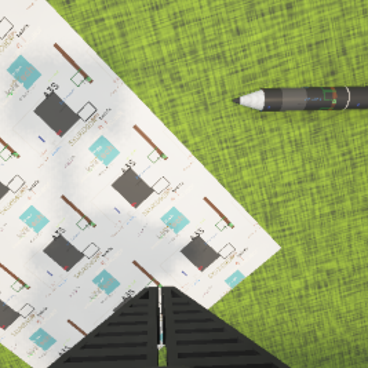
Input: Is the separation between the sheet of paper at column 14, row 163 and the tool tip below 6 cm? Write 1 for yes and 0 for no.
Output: 0
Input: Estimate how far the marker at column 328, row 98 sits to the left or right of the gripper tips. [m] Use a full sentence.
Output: With respect to the gripper tips, the lateral displacement of the marker at column 328, row 98 is 0.109 m to the right.
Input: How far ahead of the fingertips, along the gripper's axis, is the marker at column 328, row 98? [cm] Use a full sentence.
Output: In the pointing direction, the distance still to close between the jaws and the marker at column 328, row 98 is 9.6 cm.
